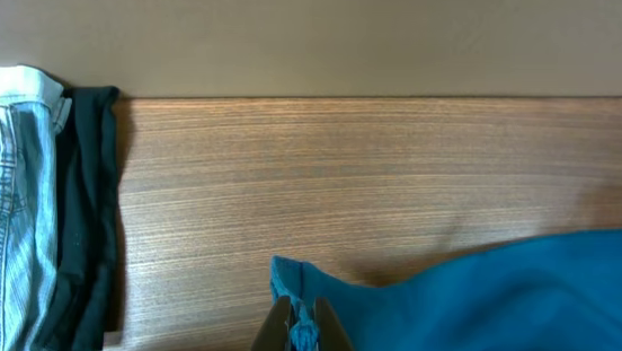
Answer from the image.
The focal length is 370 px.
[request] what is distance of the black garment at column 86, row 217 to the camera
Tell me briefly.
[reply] Maybe 335 mm.
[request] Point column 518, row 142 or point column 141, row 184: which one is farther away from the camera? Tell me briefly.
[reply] Farther: point column 518, row 142
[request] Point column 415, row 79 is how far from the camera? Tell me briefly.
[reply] The camera is 403 mm from point column 415, row 79.
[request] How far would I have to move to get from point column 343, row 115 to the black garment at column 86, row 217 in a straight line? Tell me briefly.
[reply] The distance is about 286 mm.
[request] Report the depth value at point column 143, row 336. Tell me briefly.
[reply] It's 338 mm away.
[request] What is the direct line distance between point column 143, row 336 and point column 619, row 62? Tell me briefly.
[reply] Close to 560 mm.
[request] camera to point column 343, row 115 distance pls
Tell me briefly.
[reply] The camera is 430 mm from point column 343, row 115.
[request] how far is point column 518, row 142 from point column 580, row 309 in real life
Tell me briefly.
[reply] approx 197 mm
